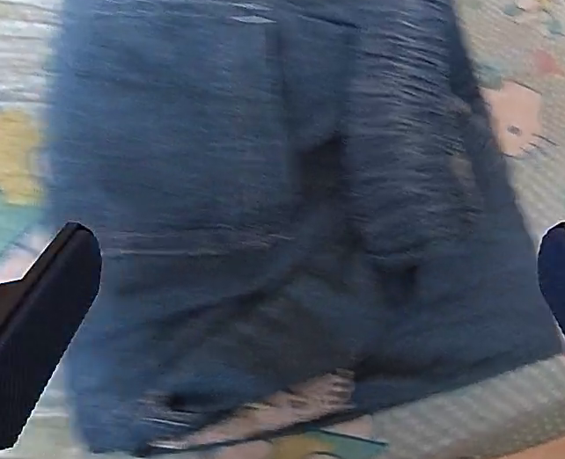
Point to the blue denim pants, then give the depth in millimeters. Write 'not visible' for anything that's not in the picture. [282, 174], 177mm
What distance separates pixel [428, 7] from the camera? (Unit: millimeters) Digits only. 182
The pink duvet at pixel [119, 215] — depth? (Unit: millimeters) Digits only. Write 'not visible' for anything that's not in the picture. not visible
Q: distance between pixel [43, 46] and pixel [460, 275]? (Unit: millimeters) Digits only. 201
